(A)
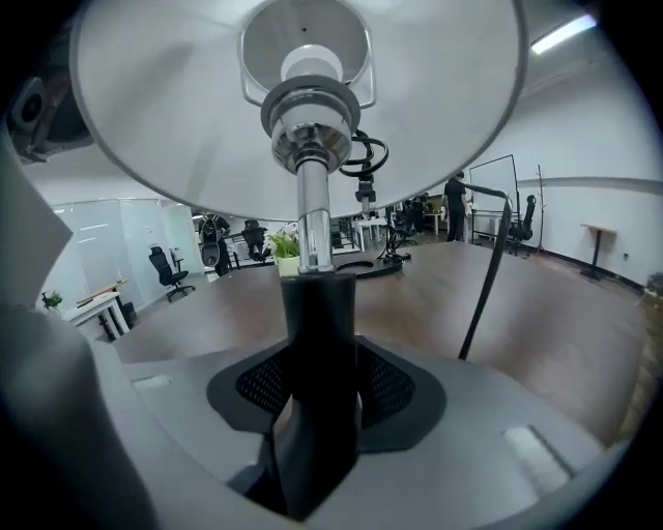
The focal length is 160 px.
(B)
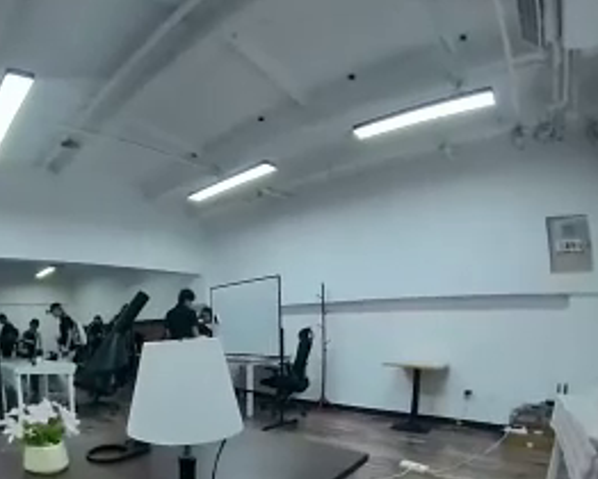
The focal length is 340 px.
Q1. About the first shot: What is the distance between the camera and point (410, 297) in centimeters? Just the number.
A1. 28.2

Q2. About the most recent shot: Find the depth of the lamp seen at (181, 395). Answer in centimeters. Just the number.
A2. 48.7

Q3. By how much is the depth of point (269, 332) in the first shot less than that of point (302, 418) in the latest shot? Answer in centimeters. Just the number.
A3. 357.0

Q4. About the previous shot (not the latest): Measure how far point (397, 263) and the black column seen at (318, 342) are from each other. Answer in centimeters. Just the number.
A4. 40.5

